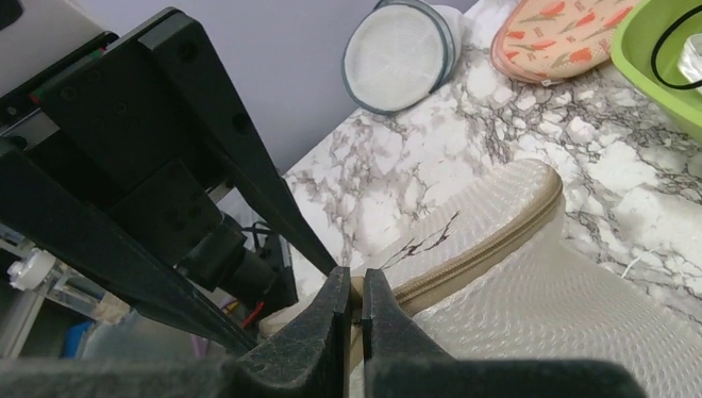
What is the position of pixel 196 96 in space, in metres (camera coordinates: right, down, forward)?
(-0.058, -0.038, 0.178)

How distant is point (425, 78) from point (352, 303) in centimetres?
58.0

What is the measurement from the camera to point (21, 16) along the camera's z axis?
157 mm

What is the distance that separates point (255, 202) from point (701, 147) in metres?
0.347

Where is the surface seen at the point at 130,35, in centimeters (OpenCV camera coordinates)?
(-7.9, -5.9, 17.3)

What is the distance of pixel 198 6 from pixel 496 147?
49.8 centimetres

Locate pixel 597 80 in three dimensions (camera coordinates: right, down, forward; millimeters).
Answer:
(252, -121, 459)

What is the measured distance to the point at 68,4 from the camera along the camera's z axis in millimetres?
165

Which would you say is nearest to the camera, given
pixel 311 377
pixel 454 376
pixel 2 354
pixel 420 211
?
pixel 454 376

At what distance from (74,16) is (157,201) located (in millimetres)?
75

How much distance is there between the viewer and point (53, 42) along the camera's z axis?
16.7 cm

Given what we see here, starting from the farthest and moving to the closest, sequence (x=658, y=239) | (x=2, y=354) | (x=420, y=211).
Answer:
(x=2, y=354) → (x=420, y=211) → (x=658, y=239)

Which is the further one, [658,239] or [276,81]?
[276,81]

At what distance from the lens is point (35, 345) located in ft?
7.364

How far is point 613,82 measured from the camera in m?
0.443

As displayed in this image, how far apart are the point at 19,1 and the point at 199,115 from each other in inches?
2.45

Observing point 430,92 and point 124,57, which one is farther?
point 430,92

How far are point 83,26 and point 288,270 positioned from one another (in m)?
0.479

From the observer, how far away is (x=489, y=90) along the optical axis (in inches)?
22.41

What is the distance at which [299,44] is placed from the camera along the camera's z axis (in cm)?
76.6

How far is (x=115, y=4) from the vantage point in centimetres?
69.3

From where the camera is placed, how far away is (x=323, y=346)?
82mm

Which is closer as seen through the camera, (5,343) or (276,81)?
(276,81)
